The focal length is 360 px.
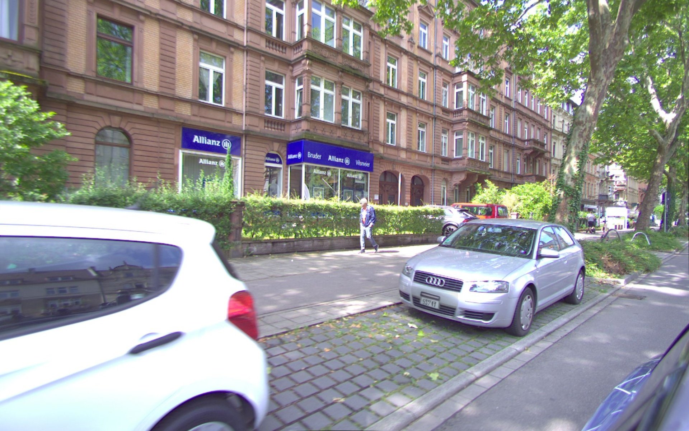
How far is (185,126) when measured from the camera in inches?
574

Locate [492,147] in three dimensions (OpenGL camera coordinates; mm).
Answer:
(14880, 5935, -34639)

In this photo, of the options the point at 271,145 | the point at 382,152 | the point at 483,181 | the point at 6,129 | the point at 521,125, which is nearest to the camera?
the point at 6,129

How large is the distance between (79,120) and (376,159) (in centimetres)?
1506

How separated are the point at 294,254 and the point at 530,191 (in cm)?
2289

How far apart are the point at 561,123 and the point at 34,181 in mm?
54578

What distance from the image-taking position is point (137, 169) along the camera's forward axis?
13435 millimetres

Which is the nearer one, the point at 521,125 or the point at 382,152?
the point at 382,152

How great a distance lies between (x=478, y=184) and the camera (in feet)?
93.3

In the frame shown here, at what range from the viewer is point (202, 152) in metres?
15.1

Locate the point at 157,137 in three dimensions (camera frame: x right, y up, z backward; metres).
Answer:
(-7.10, 2.79, -13.86)

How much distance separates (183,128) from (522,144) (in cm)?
3476

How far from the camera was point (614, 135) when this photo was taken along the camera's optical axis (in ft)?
107

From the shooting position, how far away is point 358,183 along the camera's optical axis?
73.7ft

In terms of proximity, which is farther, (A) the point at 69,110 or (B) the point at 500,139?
(B) the point at 500,139

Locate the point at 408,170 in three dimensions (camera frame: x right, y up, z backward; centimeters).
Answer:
(485, 279, -2501)

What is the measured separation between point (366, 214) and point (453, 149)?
19.4 m

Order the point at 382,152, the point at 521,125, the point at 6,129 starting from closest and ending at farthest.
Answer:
1. the point at 6,129
2. the point at 382,152
3. the point at 521,125

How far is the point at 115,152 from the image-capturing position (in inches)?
537

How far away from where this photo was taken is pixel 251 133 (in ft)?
53.7

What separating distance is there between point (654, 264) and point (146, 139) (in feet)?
57.4

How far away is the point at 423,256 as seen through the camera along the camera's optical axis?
205 inches

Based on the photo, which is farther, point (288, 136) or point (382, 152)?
point (382, 152)
